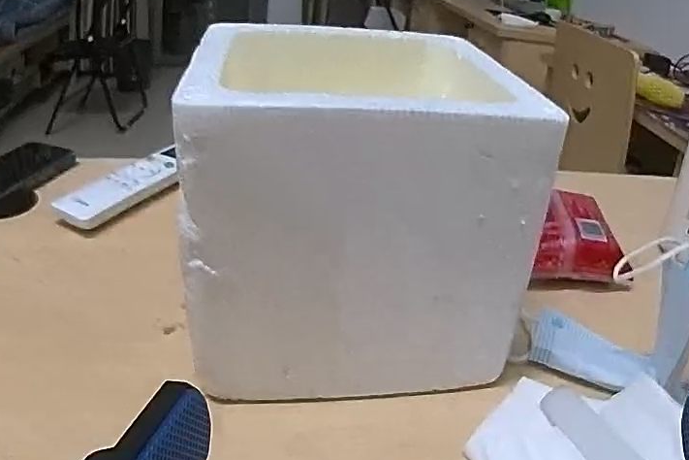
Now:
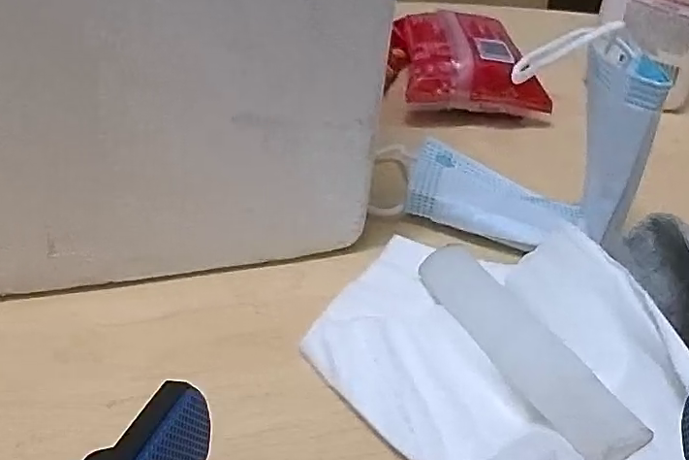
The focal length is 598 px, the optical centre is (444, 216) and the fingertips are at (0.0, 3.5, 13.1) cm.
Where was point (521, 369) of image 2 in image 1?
out of view
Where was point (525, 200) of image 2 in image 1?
[613, 353]
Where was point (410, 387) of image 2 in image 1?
out of view
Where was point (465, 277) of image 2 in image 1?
[572, 407]
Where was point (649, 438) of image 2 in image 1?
out of view
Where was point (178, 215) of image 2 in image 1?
[380, 357]
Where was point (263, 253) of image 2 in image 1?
[431, 384]
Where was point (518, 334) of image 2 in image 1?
[607, 447]
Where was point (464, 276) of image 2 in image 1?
[571, 407]
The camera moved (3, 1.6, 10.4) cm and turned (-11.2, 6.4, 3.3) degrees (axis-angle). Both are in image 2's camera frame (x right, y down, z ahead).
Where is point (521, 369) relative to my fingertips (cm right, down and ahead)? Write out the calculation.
Same point in image 1: out of view, so can't triangulate
Estimated depth ≈ 18.5 cm
Right of the camera = (x - centre x) × depth / focal length = (521 - 444) × 18.5 / 598 = 2.4 cm
Down from the camera = (y - centre y) × depth / focal length = (369 - 216) × 18.5 / 598 = 4.7 cm
Offset = (right, down, depth) - fingertips = (2.4, 4.7, 18.5) - (0.0, 3.5, 13.1) = (2.4, 1.2, 5.4) cm
If I closed now, would that point be between the fingertips? no
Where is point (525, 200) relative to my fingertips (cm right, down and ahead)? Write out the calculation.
Same point in image 1: (613, 353)
Lens distortion: too large to triangulate
Estimated depth ≈ 27.1 cm
Right of the camera = (x - centre x) × depth / focal length = (525 - 444) × 27.1 / 598 = 3.7 cm
Down from the camera = (y - centre y) × depth / focal length = (200 - 216) × 27.1 / 598 = -0.7 cm
Offset = (right, down, depth) - fingertips = (3.7, -0.7, 27.1) - (0.0, 3.5, 13.1) = (3.7, -4.2, 14.0) cm
If I closed now, would that point be between the fingertips? no
